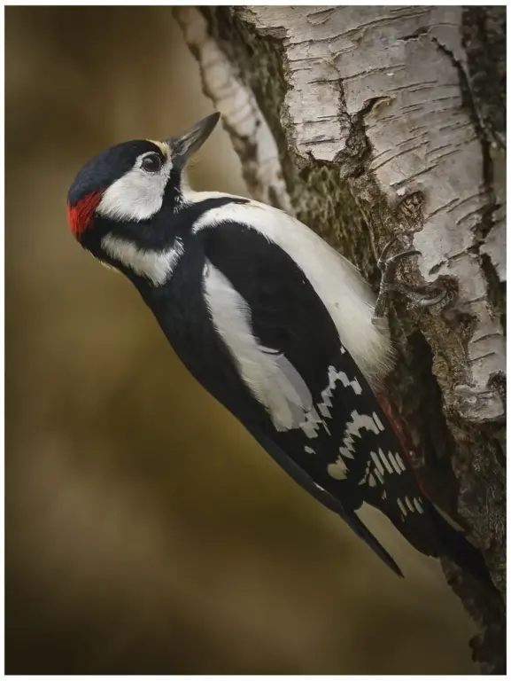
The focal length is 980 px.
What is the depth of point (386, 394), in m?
0.38
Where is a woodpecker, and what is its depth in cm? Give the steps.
Pixel: (262, 330)
Edges: (110, 149), (478, 575)
Span in pixels = √((478 - 110)² + (575 - 149)²) = 563 px
Real span ≈ 21.0 cm
Depth = focal length × real span / span in pixels = 980 × 21.0 / 563 = 36.6 cm
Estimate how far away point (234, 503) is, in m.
0.38
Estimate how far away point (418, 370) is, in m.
0.38
